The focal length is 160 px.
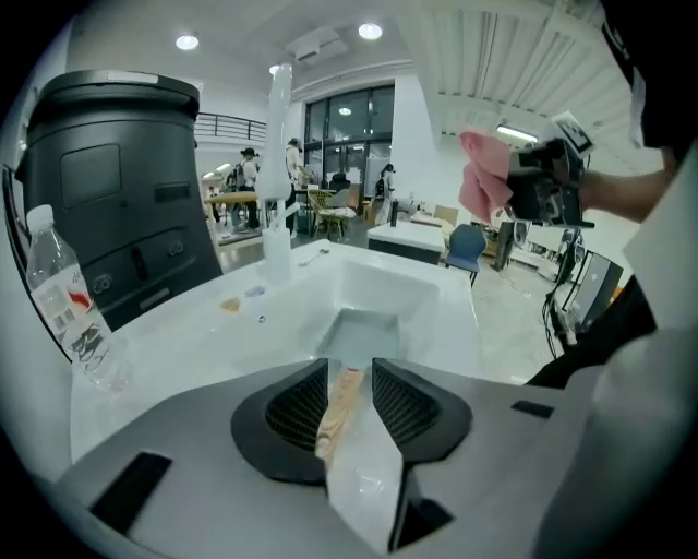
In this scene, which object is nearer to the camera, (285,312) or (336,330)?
(285,312)

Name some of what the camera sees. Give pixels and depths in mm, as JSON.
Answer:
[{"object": "pan", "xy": [354, 334], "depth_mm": 419}, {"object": "handle", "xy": [340, 404], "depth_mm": 181}]

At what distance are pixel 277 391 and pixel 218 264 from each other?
2.299 ft

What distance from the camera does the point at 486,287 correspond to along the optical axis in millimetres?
2068

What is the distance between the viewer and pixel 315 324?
16.53 inches

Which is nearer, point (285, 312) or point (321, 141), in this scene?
point (285, 312)

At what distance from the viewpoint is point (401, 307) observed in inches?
17.14

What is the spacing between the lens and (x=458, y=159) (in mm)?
3144

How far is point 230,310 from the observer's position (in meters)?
0.250

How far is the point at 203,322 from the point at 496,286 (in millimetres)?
3227

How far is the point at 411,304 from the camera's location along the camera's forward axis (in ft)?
1.382

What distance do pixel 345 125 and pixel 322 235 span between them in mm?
4590

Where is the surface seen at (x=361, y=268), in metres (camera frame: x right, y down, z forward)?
(0.033, -0.025, 0.463)

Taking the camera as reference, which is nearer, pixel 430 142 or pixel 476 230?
pixel 476 230

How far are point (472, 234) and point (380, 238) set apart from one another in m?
1.609

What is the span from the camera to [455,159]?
3185 mm

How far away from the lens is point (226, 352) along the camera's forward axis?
0.221 m

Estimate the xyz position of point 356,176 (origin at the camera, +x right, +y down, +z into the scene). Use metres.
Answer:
(0.207, -3.314, 4.898)
